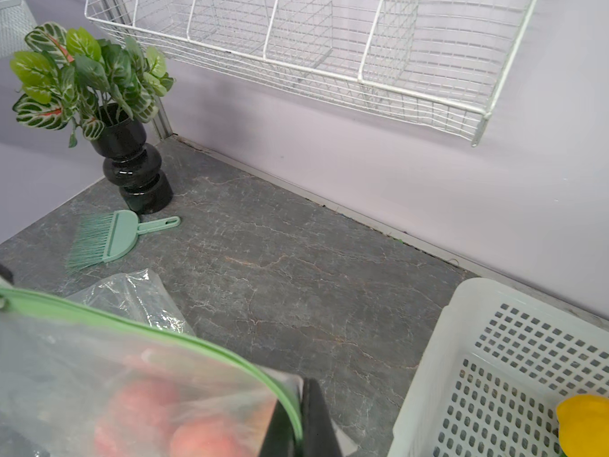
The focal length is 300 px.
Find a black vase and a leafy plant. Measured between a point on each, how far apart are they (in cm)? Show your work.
Black vase: at (132, 159), depth: about 54.2 cm
Leafy plant: at (93, 82), depth: about 43.5 cm
Gap across the image: about 8.0 cm
Depth gap = 54.2 - 43.5 = 10.7 cm
Straight-line distance = sqrt(gap across the image^2 + depth gap^2) = sqrt(8.0^2 + 10.7^2) = 13.4 cm
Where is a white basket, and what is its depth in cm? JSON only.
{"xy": [513, 354], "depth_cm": 36.5}
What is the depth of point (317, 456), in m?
0.07
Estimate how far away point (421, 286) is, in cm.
47.3
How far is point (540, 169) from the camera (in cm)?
36.7
